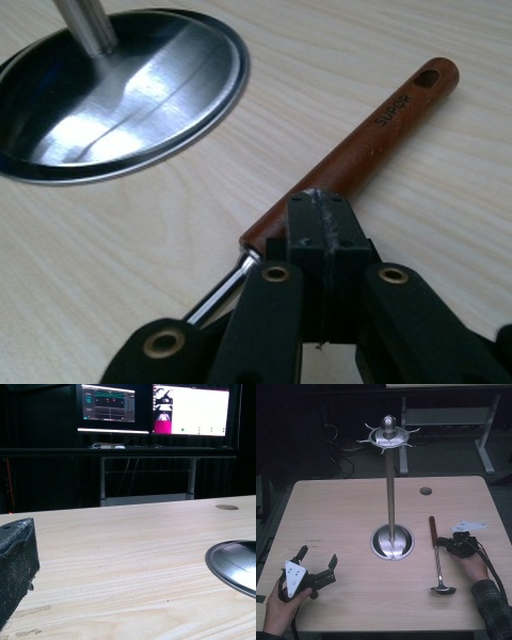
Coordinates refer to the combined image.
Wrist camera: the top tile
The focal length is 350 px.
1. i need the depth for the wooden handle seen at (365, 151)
The wooden handle seen at (365, 151) sits about 12.9 centimetres away.
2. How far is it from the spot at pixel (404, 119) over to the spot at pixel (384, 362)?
That's roughly 10.5 centimetres.
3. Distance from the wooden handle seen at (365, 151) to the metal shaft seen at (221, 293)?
Around 7.3 centimetres.
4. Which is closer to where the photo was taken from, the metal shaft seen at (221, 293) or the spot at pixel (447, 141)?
The metal shaft seen at (221, 293) is in front.
